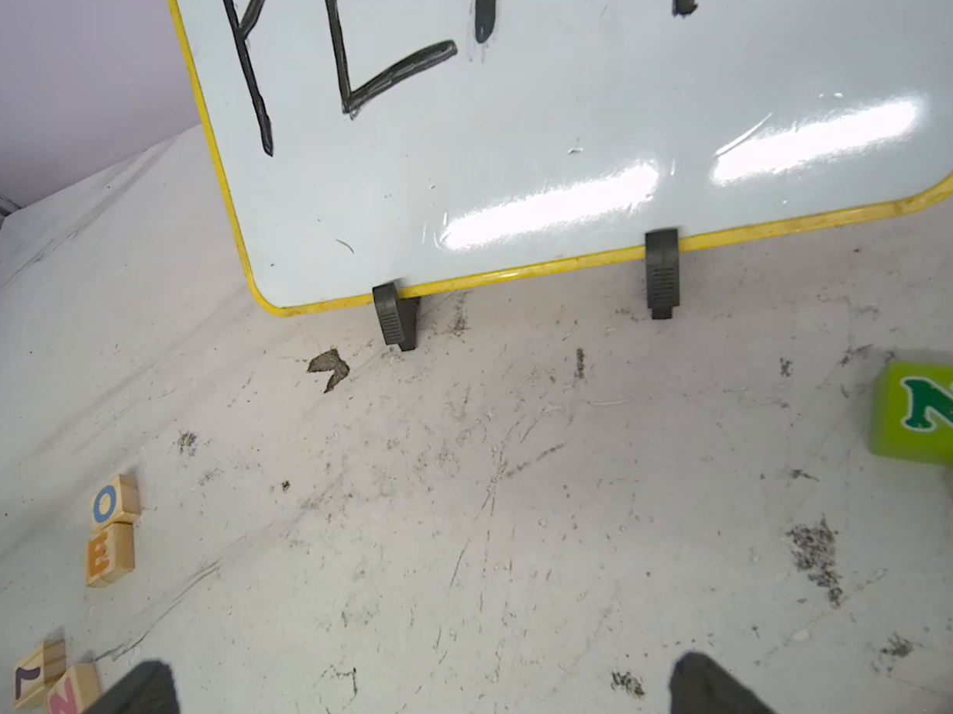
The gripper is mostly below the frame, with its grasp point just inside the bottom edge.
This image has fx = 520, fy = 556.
Given the orange-lettered block near (76, 691) and the green cube, the closer one to the gripper is the green cube.
